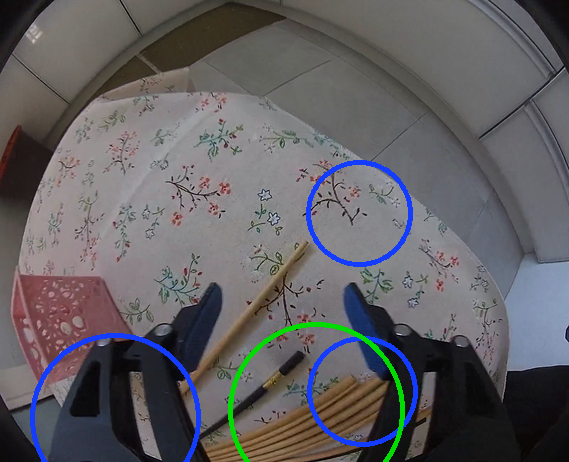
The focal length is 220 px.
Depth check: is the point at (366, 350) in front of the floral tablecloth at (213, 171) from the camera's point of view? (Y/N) Y
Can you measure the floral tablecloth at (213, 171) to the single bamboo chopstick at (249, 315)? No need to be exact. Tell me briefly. 11 centimeters
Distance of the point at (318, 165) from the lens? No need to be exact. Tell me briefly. The camera is 15 centimeters from the point at (318, 165).
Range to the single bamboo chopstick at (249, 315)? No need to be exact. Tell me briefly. Roughly 14 centimeters from the viewpoint.
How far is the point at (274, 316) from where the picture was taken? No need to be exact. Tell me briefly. 14 centimeters from the camera.
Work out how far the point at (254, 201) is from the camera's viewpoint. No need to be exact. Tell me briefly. The depth is 15 centimeters.
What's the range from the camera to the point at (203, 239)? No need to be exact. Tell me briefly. Maybe 14 centimeters.
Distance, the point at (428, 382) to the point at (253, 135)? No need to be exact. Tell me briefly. It comes to 25 centimeters.
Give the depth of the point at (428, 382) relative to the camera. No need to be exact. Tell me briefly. It's roughly 12 centimeters from the lens.
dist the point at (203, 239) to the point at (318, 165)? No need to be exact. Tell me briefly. About 10 centimeters.
